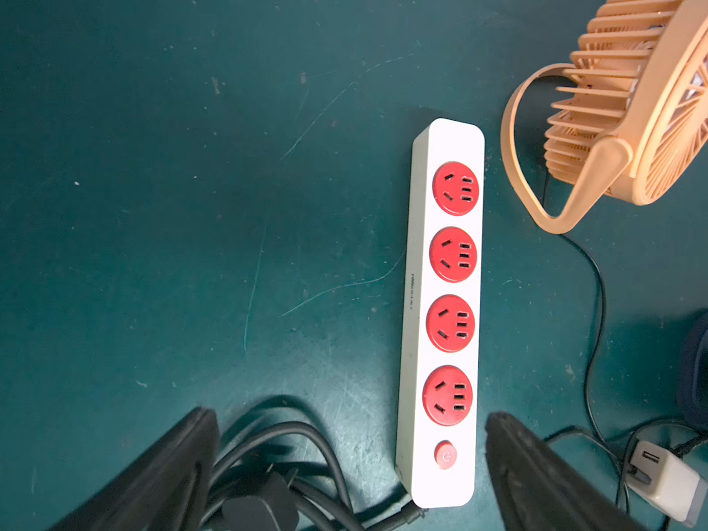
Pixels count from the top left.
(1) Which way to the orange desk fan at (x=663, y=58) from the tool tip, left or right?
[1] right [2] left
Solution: [1]
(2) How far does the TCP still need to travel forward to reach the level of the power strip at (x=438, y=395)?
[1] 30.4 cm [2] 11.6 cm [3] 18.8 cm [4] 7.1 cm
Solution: [4]
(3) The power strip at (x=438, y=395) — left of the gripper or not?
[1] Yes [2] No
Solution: [2]
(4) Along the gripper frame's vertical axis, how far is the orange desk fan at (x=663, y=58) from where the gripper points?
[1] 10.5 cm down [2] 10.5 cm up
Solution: [2]
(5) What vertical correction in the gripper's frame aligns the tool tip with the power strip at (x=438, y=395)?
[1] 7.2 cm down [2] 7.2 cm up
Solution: [1]
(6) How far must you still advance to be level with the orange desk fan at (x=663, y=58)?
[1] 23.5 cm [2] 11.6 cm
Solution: [2]
